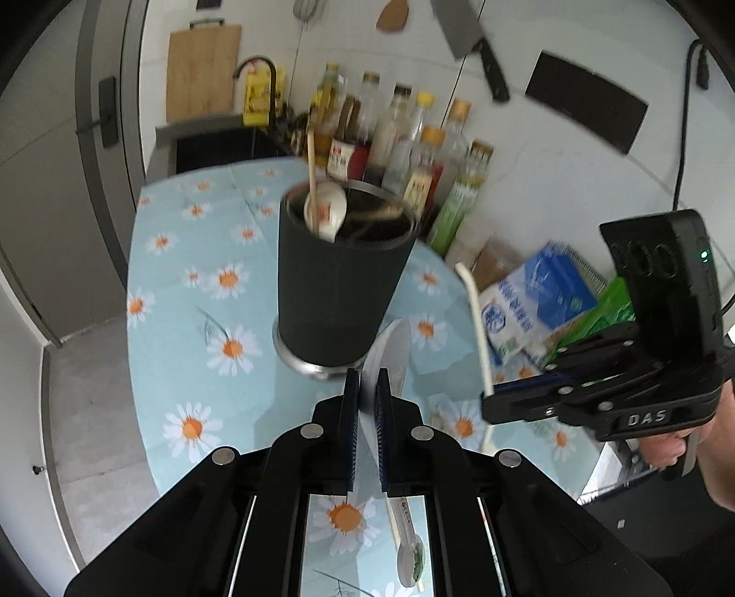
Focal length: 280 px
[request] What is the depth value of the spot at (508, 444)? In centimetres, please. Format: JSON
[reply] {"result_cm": 26.8}
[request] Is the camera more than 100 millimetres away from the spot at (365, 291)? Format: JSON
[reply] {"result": true}
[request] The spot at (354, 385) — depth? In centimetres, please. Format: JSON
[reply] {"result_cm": 10.8}
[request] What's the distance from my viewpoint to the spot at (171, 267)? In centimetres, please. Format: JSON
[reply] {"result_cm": 32.5}
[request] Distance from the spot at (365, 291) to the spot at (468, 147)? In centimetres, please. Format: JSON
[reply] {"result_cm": 33.3}
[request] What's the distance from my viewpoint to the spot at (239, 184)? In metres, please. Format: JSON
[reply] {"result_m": 0.503}
